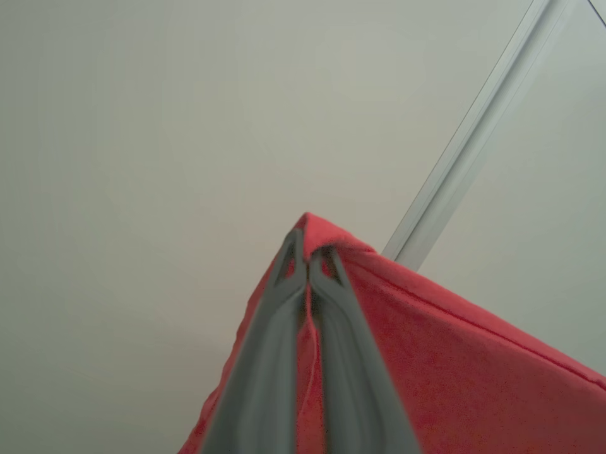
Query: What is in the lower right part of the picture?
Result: A piece of red fabric
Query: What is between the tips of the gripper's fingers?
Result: Part of the red cloth
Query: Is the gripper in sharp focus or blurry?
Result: The gripper looks blurry and out of focus.
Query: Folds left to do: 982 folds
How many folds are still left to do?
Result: 982 folds
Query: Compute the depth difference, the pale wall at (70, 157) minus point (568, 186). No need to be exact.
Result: -21 centimeters
